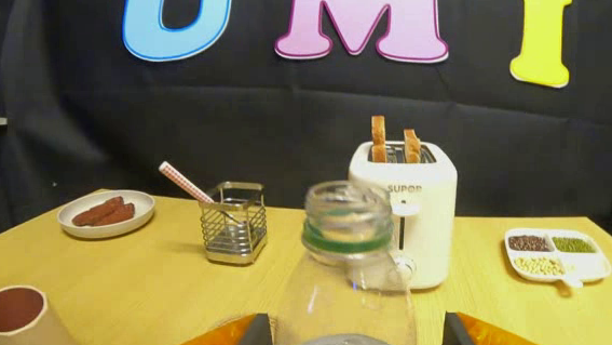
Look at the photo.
[request] I'd like the distance from the camera to the bottle @ <347, 324>.
[reply] Looks like 11.3 centimeters.
[request] What's the camera's distance to the spot at <595, 308>?
[reply] It's 27.0 centimeters away.
[request] Any idea how far the spot at <172, 293> is from the white toaster @ <418, 216>?
[reply] Roughly 31.1 centimeters in a straight line.
[request] In terms of distance to the camera, which is greater: the plate @ <141, 206> or the spot at <131, 291>?
[reply] The plate @ <141, 206> is further away.
[request] From where this photo was taken, how far away is the divided dish @ <557, 256>?
[reply] The camera is 38.0 centimeters from the divided dish @ <557, 256>.
[request] Farther one, the white toaster @ <418, 216> or the striped straw @ <185, 183>?
[reply] The striped straw sits farther back.
